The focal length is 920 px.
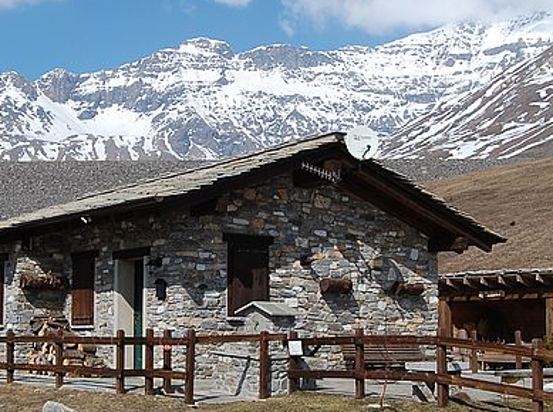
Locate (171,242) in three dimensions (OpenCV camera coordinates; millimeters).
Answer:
(-2080, 716, 18035)

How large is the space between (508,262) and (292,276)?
29.4 meters

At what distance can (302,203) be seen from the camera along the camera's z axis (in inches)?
759

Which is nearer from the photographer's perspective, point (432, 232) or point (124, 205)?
point (124, 205)

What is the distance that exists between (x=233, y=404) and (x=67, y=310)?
8.85m

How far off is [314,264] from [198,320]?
2.95 m

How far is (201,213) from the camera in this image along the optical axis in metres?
17.9

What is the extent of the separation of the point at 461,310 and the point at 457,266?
22484mm

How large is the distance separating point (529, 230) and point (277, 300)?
3840 centimetres

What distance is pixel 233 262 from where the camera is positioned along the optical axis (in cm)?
1818

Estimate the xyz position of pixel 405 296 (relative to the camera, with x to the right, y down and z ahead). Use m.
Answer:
(2.86, 2.03, 20.68)

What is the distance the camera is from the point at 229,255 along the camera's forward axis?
18150 millimetres

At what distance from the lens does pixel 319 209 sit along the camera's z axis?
19.5 m

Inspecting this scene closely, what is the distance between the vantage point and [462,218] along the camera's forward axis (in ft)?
68.5

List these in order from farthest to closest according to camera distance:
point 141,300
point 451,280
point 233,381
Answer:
point 451,280
point 141,300
point 233,381

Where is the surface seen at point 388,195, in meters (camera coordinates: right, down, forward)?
(2.42, -0.21, 20.38)

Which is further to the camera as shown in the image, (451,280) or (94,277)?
(451,280)

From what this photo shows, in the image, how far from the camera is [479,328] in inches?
1066

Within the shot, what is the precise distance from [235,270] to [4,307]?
25.1 ft

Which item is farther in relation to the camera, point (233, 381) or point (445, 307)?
point (445, 307)

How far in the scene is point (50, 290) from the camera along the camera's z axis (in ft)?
72.0

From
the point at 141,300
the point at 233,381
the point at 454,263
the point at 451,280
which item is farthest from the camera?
the point at 454,263

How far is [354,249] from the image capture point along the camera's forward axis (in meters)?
20.0
